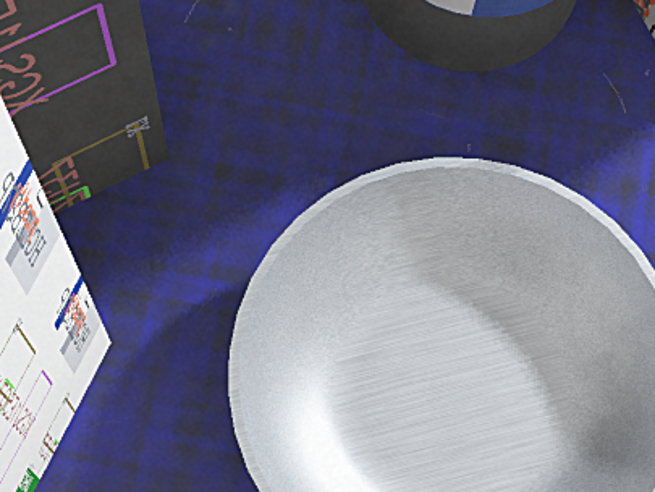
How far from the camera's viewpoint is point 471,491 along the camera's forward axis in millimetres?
448

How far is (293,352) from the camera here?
0.451 metres

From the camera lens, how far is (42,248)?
1.141 feet

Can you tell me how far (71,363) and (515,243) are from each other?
14.2 cm

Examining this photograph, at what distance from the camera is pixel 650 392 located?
1.452 feet

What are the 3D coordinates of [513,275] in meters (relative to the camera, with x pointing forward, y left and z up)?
(0.466, -0.059, -0.009)

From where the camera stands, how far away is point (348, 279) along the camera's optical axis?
0.461m

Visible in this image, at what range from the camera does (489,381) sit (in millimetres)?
459

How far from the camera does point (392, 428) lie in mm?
453

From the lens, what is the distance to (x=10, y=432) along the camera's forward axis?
39.1cm

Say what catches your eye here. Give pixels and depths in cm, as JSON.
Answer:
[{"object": "bowl", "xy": [458, 384], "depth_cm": 45.8}]

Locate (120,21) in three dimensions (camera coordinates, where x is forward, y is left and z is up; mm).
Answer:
(381, 53, 57)
